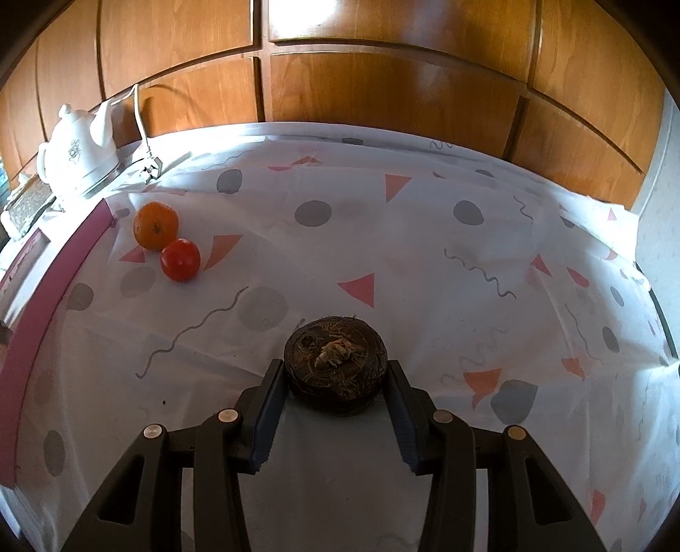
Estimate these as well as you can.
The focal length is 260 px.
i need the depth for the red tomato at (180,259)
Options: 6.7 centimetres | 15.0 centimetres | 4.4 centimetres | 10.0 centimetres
15.0 centimetres
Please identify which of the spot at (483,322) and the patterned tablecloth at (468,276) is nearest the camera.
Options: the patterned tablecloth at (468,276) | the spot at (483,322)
the spot at (483,322)
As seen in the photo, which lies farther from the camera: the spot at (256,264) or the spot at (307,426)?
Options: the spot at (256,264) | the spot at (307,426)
the spot at (256,264)
